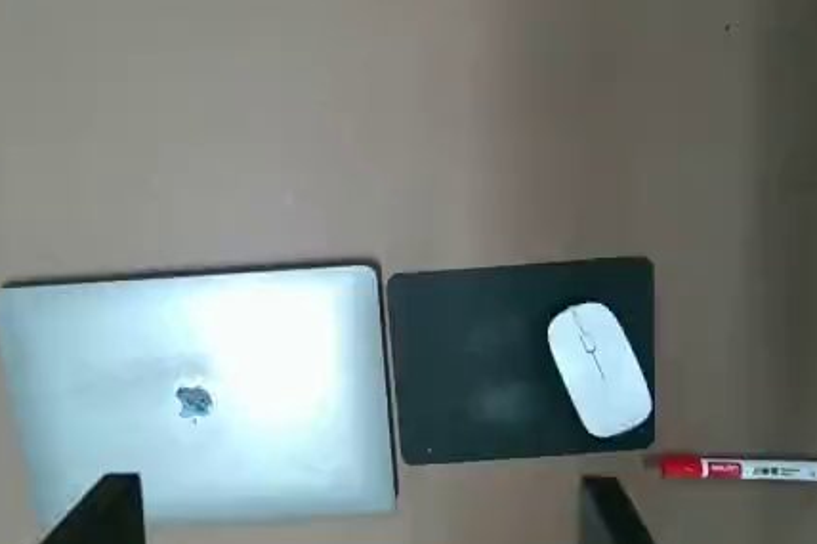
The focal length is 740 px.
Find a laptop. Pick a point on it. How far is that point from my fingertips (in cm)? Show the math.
Where the fingertips would meet: at (366, 485), depth ≈ 15.6 cm
Laptop: at (231, 388), depth ≈ 59.3 cm
Forward = object depth - fingertip depth = 59.3 - 15.6 = 43.7 cm
Right of the fingertips ≈ -13.1 cm
Down from the fingertips ≈ 6.4 cm
Straight-line distance = √(forward² + right² + down²) = √(43.7² + (-13.1)² + 6.4²) = 46.1 cm
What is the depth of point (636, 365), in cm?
57.0
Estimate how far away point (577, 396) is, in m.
0.57
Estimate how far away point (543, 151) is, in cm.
56.1
